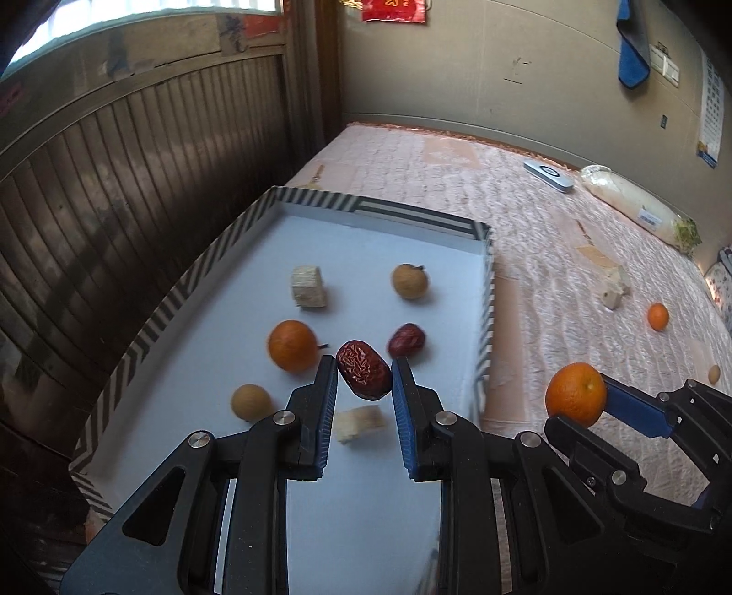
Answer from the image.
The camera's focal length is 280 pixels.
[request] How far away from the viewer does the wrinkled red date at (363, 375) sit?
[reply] 114 millimetres.
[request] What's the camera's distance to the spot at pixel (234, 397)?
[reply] 146 millimetres.
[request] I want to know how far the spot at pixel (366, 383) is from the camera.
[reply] 113 millimetres.
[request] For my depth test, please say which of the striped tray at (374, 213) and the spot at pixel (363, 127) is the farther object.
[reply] The spot at pixel (363, 127).
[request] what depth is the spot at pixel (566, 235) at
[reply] 286 millimetres.
